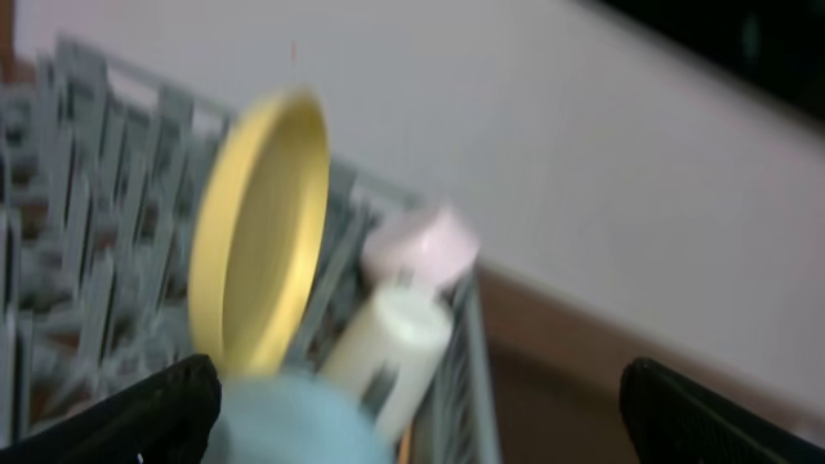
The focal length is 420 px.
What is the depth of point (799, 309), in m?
0.679
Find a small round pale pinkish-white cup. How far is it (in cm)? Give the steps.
Pixel: (419, 251)
Edge pixels: (369, 280), (471, 230)
Size in the image = √((471 − 369)² + (280 − 230)²) = 114 px
Actual size ≈ 10.7 cm
Distance from the camera = focal length × actual size ÷ size in the image = 420 × 10.7 ÷ 114 = 39.4 cm
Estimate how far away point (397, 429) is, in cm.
28.5
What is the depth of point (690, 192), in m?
0.605
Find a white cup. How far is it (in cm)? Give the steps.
Pixel: (393, 342)
Edge pixels: (348, 326), (429, 382)
Size in the image = √((429 − 348)² + (382 − 326)²) = 98 px
Actual size ≈ 6.5 cm
Distance from the camera = focal length × actual size ÷ size in the image = 420 × 6.5 ÷ 98 = 27.9 cm
